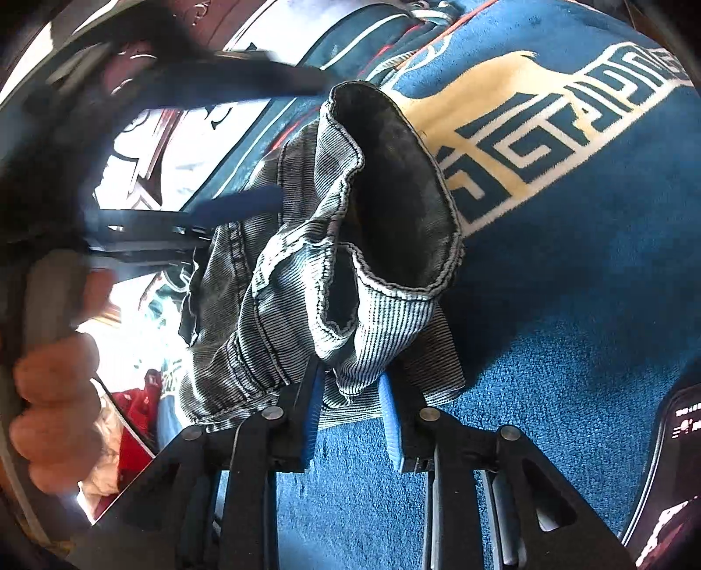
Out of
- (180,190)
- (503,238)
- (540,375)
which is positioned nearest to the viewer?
(540,375)

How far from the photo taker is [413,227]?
4.11 inches

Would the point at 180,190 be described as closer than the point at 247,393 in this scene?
No

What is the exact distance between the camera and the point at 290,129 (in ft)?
1.07

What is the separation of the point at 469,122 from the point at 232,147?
0.39m

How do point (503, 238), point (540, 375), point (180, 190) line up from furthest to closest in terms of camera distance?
point (180, 190) > point (503, 238) > point (540, 375)

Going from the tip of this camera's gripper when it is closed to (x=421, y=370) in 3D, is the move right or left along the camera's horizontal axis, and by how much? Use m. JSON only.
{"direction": "right", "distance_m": 0.028}

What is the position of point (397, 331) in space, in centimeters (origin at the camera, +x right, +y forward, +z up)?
(1.5, 8.0, -1.2)

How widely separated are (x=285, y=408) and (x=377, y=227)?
0.271 ft

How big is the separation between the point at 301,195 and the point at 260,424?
0.12 metres

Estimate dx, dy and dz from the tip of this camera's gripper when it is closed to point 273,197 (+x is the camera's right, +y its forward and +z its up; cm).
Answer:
(-4.2, 0.9, 8.9)

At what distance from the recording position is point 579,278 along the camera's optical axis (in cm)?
8.1

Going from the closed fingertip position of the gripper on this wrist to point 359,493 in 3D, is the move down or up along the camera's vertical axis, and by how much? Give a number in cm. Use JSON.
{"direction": "down", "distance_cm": 7.1}

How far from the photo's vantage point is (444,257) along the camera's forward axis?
8.5 centimetres

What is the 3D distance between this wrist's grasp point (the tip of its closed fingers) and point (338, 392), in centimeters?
2.2

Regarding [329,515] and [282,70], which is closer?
[282,70]

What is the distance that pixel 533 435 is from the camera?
0.07 metres

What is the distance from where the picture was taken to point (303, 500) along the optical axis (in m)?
0.14

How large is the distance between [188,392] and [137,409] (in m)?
0.60

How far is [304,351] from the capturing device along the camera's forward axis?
112 mm

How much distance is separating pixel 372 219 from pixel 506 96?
138 mm

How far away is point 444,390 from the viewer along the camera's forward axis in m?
0.10

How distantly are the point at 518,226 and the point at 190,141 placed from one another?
1.903 ft

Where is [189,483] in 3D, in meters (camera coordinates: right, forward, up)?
(-0.038, 0.044, -0.046)

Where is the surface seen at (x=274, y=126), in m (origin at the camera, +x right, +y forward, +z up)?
(-0.109, 0.331, 0.242)

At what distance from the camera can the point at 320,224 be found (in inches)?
3.65

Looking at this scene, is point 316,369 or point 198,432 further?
point 316,369
